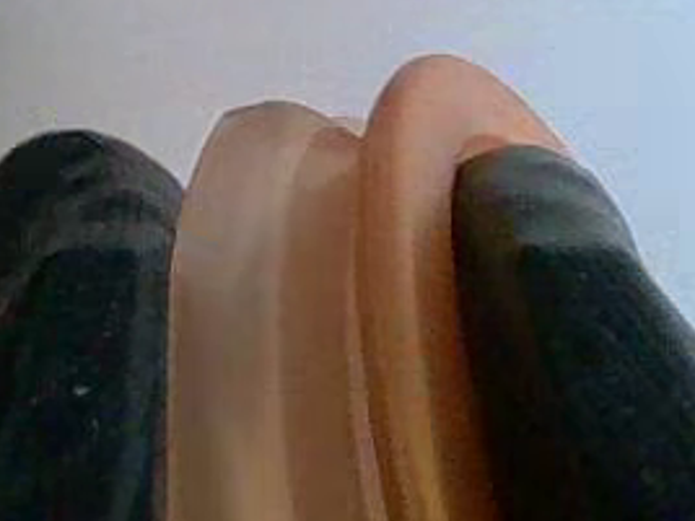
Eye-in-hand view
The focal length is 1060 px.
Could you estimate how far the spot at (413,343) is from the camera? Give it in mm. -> 72 mm
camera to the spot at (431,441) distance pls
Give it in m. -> 0.069 m
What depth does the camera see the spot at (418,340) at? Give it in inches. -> 2.8 in
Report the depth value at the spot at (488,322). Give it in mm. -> 71 mm
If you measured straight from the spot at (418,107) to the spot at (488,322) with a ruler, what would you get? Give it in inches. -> 1.1 in
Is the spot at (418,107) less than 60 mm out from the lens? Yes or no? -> no
